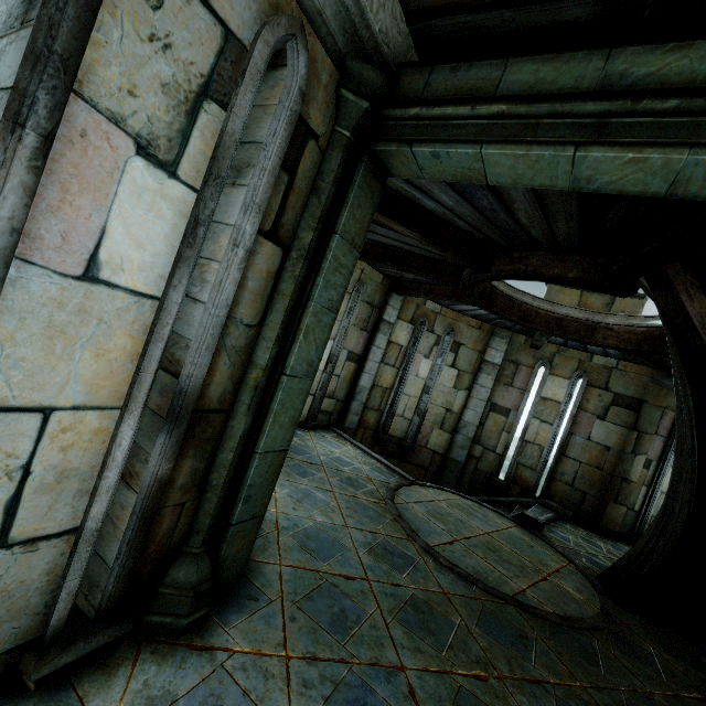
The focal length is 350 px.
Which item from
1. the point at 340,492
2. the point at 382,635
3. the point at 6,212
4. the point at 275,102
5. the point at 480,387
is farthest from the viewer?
the point at 480,387

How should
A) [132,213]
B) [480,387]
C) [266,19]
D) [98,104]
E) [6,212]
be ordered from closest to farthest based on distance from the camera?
[6,212], [98,104], [132,213], [266,19], [480,387]

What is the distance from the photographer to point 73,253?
1430mm

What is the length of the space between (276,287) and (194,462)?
4.18 feet

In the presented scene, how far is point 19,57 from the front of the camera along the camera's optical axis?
117 centimetres

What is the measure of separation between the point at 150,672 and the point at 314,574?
63.2 inches

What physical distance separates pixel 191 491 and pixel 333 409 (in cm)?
664

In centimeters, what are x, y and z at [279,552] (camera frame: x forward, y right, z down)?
(355, -74, 200)

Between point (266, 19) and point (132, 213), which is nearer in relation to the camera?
point (132, 213)

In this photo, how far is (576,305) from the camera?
9.55 m

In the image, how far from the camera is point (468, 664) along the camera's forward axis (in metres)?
2.99

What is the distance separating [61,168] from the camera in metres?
1.32

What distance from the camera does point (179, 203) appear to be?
67.5 inches

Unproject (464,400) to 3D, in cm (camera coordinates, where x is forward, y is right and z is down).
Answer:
(1020, 323, 139)

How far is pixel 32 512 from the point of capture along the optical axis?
1.60 meters

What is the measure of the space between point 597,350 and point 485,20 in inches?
330

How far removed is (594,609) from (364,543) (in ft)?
10.9

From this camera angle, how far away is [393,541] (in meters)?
4.59

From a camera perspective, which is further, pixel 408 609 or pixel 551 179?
pixel 408 609

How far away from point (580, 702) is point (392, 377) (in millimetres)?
7224

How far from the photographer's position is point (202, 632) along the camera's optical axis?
2416mm

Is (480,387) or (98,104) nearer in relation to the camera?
(98,104)

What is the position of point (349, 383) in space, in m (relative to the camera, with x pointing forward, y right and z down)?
(9.08, -0.10, 0.78)
